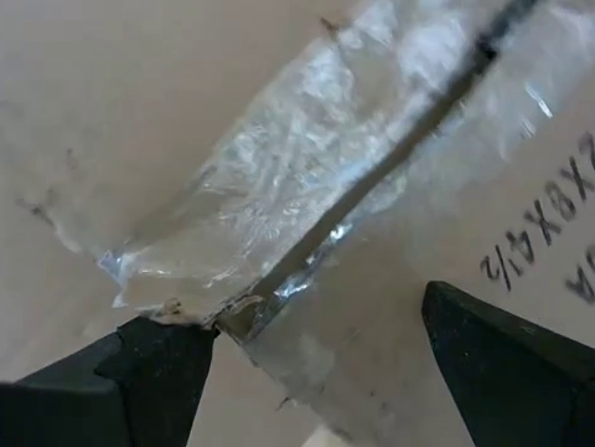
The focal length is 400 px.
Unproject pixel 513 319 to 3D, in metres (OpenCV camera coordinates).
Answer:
(0.044, 0.020, 0.082)

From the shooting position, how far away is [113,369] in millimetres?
59

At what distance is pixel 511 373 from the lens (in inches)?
2.88

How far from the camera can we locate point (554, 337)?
0.075 m

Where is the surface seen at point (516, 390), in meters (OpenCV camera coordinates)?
(0.039, 0.030, 0.072)

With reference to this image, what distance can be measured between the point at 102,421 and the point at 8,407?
0.018m

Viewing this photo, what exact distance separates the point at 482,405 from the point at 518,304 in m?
0.048

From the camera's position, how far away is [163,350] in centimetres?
7.0

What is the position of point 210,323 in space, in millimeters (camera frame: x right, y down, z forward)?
(-21, 24, 96)

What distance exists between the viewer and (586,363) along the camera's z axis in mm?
64

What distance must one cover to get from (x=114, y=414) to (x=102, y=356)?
0.038 ft

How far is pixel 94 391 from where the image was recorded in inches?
2.01

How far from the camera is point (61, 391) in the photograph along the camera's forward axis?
4.4 centimetres

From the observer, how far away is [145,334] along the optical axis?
72 millimetres

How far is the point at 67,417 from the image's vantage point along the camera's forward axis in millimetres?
44

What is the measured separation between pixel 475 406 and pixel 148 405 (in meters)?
0.065

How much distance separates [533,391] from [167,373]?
0.209ft
